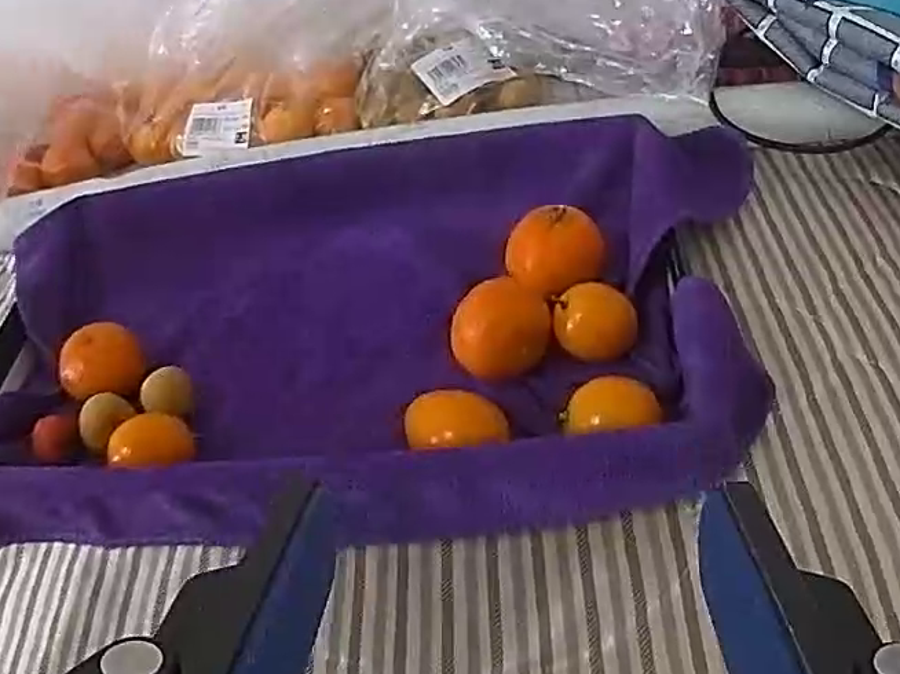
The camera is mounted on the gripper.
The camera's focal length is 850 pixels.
Input: Before I do anything, I need to know how wide the orange at (497, 336) is. Measure in mm. Return JSON.
Output: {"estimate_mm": 38}
